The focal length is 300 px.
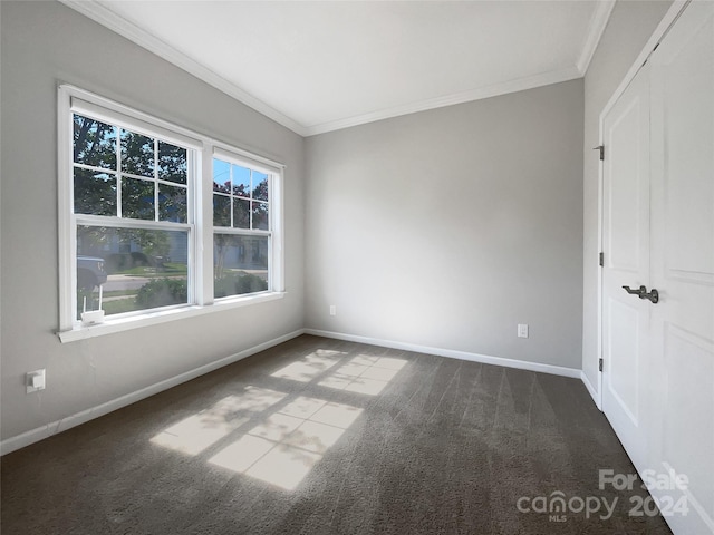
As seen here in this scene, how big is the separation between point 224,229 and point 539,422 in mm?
3219

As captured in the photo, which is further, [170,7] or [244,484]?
[170,7]

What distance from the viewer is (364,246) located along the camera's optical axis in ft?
12.7

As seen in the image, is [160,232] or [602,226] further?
[160,232]

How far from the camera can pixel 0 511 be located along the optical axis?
1363mm

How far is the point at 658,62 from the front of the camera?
140 cm

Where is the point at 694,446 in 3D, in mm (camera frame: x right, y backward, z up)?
(1261, -1135, -669)

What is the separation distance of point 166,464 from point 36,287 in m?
1.35

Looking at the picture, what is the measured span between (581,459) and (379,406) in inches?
50.0

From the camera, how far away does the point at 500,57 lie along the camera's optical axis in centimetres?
261

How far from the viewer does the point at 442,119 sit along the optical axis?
132 inches

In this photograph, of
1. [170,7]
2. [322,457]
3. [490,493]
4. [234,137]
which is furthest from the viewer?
[234,137]

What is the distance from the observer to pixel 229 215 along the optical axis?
327cm

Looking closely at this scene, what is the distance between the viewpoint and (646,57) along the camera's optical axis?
152 cm

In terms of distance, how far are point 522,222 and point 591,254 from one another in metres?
0.68

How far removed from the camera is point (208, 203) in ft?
9.61

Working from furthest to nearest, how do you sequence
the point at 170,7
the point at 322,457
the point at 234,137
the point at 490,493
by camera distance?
the point at 234,137 > the point at 170,7 > the point at 322,457 > the point at 490,493

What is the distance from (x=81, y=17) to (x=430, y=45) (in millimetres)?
2474

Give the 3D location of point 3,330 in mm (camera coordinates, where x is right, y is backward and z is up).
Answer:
(-2020, -1737, -361)

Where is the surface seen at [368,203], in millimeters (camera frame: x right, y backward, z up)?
(147, -3814, 806)

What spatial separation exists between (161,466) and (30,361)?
1062mm

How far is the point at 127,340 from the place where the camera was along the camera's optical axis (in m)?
2.31

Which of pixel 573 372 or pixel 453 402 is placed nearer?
pixel 453 402
